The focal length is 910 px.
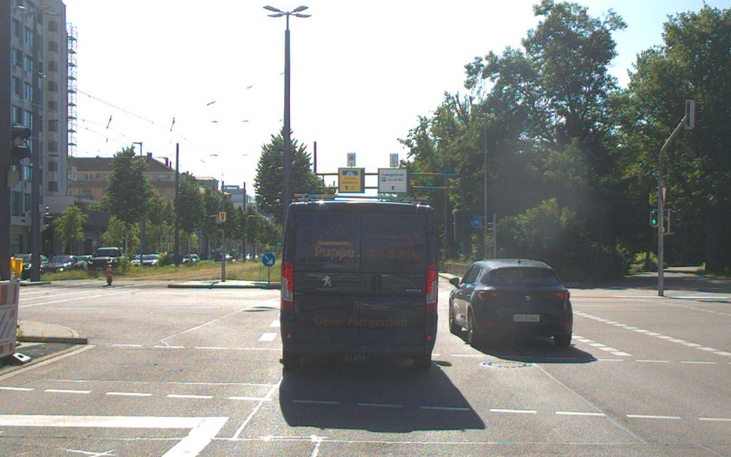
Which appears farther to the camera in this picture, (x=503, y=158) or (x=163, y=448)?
(x=503, y=158)

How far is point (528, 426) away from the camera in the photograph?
27.7ft

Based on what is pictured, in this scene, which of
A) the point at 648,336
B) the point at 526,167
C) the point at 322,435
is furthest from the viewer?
the point at 526,167

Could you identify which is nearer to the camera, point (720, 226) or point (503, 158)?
point (503, 158)

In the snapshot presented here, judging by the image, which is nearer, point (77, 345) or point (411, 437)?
point (411, 437)

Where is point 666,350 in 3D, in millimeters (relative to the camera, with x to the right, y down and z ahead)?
(4999, 1932, 14882)

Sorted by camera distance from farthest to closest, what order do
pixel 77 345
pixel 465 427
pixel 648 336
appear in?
pixel 648 336
pixel 77 345
pixel 465 427

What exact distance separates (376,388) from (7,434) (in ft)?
13.6

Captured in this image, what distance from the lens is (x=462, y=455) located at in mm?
6985

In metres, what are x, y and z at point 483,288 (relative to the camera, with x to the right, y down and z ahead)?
(1.98, 0.96, 15.13)

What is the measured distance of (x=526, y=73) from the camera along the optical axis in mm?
64494

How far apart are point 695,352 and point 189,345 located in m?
8.32

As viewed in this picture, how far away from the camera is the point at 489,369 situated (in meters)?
12.3

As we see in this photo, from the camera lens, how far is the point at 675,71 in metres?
62.7

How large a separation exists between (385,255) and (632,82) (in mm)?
60977

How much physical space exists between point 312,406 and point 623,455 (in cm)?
337

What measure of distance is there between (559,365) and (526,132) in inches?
2017

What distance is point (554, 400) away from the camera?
983cm

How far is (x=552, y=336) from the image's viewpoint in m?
14.8

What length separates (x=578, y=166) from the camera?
167 feet

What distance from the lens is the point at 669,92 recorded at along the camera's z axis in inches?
2527

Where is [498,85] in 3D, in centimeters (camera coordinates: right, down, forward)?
(980, -1008, 6691)

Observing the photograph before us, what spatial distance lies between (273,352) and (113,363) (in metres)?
2.48
